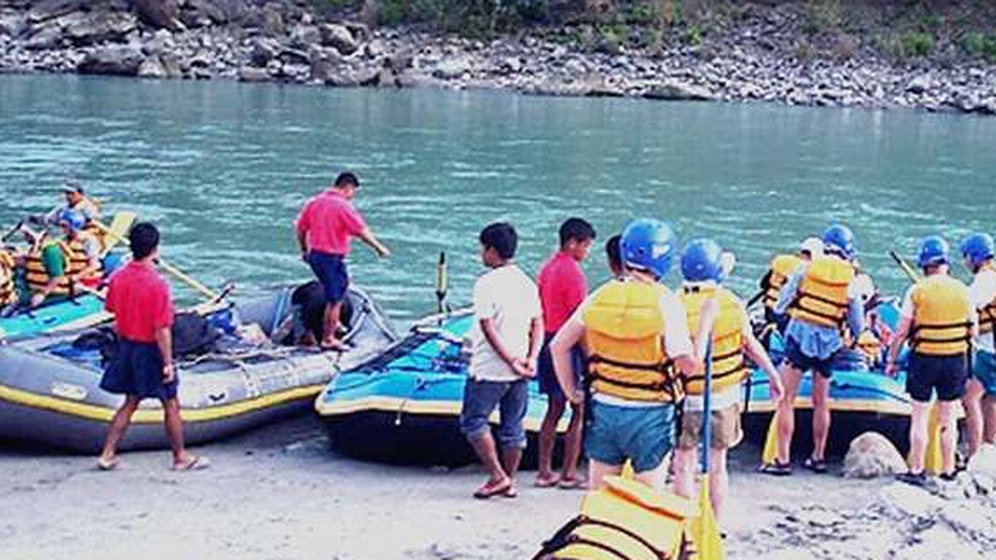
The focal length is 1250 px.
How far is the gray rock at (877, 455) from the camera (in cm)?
743.0
